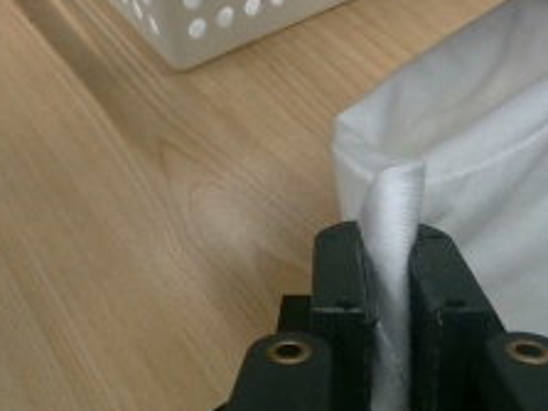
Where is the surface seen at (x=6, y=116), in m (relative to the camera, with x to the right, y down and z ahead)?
(-0.118, -0.039, 0.254)

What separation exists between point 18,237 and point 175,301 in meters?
0.07

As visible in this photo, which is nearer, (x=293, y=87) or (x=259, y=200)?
(x=259, y=200)

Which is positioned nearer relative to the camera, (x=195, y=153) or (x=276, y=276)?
(x=276, y=276)

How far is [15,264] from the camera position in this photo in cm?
20.7

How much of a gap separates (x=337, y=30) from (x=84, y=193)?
0.15 m

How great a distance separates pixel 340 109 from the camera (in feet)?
0.82

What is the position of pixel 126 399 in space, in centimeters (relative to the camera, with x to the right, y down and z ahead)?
(-4.7, 6.3, 17.5)

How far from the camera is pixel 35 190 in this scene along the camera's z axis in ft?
0.75

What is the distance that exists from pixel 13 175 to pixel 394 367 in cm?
19.7

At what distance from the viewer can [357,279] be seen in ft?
0.28

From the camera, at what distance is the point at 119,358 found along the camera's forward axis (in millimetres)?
183

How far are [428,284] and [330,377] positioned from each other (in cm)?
2.5

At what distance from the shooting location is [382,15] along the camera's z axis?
0.957 ft

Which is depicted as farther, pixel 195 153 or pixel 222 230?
pixel 195 153

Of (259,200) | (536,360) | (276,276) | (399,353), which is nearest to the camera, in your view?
(536,360)

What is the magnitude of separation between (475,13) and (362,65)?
0.266ft

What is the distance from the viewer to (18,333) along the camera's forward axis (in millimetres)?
191

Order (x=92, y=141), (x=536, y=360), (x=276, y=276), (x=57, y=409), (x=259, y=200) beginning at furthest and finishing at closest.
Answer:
1. (x=92, y=141)
2. (x=259, y=200)
3. (x=276, y=276)
4. (x=57, y=409)
5. (x=536, y=360)

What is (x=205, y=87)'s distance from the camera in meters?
0.26

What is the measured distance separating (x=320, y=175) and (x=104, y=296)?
0.317 feet

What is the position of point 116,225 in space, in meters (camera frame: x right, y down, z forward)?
(-0.060, 0.008, 0.216)

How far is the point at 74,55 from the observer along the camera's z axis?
278 mm
